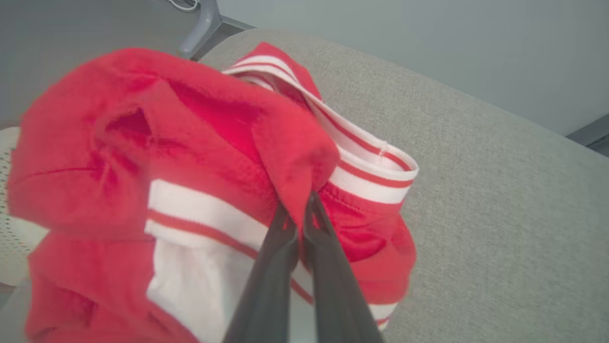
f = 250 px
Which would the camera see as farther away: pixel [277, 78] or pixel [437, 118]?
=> Pixel [437, 118].
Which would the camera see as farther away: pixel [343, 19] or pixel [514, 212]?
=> Pixel [343, 19].
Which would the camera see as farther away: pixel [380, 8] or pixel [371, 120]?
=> Pixel [380, 8].
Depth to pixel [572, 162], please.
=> About 21.5 centimetres.
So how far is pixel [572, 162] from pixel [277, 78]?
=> About 27.7 centimetres.
